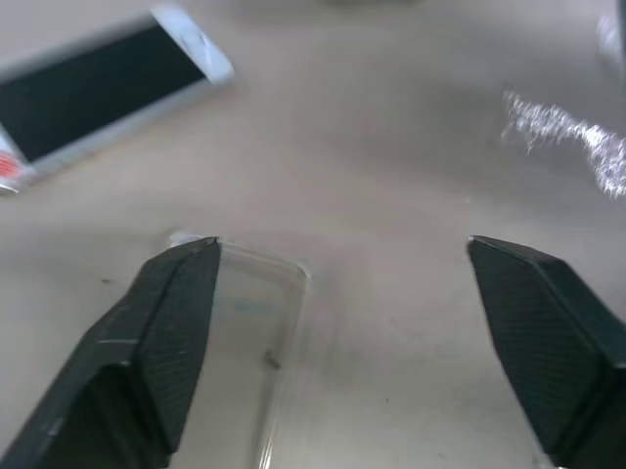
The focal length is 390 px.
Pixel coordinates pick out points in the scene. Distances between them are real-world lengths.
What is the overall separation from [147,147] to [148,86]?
34 millimetres

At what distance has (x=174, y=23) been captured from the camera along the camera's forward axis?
196mm

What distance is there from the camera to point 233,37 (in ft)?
0.656

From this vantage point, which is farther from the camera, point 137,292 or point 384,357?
point 384,357

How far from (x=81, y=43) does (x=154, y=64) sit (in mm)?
36

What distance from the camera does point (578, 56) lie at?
0.774 ft

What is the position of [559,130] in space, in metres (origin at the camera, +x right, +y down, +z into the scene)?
(0.135, -0.058, 0.209)

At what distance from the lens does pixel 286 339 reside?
14.7 centimetres

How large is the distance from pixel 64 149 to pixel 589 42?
0.305m

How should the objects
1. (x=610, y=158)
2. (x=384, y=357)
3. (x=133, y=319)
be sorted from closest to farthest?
(x=133, y=319) → (x=384, y=357) → (x=610, y=158)

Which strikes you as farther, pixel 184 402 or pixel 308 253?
pixel 308 253

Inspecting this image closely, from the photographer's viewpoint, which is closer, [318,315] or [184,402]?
[184,402]

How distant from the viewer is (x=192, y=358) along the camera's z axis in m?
0.077

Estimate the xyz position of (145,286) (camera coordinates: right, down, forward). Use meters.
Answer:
(-0.030, 0.009, 0.069)

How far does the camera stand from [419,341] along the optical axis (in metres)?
0.152

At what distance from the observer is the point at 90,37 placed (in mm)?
185

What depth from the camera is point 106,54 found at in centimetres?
18.3

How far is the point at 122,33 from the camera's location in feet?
0.622

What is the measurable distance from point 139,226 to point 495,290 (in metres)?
0.131

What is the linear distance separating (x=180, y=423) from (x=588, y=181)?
0.219 meters

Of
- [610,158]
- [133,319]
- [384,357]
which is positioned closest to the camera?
[133,319]

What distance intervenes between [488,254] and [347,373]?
0.252 ft

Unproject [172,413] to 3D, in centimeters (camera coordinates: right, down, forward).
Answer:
(-2.5, 3.1, 6.7)
